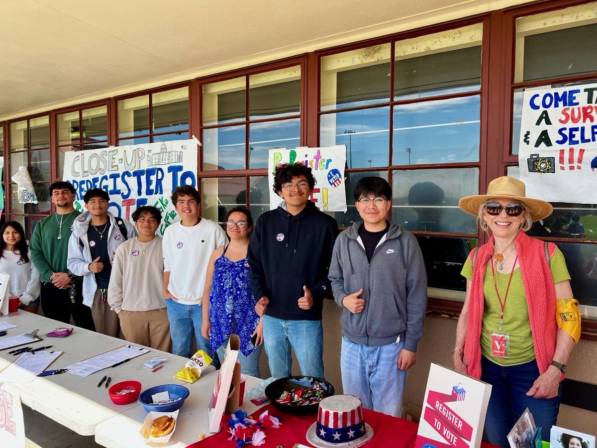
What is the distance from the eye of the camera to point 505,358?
1.72 meters

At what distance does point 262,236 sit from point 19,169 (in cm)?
457

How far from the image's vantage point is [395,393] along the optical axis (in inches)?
77.5

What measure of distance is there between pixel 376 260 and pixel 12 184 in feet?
18.6

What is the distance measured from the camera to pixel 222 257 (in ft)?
8.88

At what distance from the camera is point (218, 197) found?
12.4 ft

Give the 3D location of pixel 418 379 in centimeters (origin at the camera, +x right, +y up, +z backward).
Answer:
(79, -103, -270)

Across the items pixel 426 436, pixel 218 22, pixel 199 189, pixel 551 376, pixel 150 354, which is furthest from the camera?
pixel 199 189

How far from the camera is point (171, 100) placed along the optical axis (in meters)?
4.02

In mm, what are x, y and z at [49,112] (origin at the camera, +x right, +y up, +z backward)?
(-3045, 1366, -4984)

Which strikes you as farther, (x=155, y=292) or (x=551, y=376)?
(x=155, y=292)

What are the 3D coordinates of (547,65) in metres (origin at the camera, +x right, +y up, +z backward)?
(1.45, 0.92, -2.37)

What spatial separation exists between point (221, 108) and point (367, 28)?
5.03 feet

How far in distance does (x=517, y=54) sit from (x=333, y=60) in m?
1.27

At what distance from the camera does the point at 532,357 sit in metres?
1.68

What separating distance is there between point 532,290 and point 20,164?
614 cm

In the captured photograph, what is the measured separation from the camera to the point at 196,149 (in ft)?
12.4

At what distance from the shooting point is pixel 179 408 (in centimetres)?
153

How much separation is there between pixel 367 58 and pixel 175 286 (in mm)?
2151

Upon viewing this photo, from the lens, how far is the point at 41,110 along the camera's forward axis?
5059 millimetres

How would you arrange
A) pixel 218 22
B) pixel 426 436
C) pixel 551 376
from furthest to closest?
pixel 218 22 > pixel 551 376 > pixel 426 436

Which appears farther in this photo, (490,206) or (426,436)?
(490,206)

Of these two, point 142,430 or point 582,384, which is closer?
point 142,430
